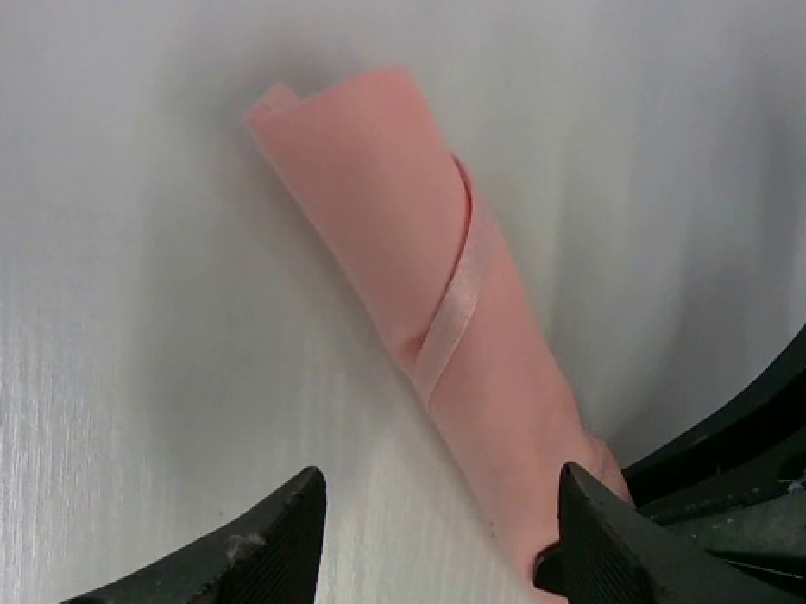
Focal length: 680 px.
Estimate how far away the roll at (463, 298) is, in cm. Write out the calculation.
Actual size ≈ 4.1 cm
Edges: (385, 345), (515, 267)
Size in the image = sqrt((515 - 385)^2 + (345 - 267)^2) = 152 px
Distance = focal length * actual size / size in the image = 680 * 4.1 / 152 = 18.3 cm
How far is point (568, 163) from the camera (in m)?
0.22
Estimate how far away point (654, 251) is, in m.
0.24
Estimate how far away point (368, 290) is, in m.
0.17
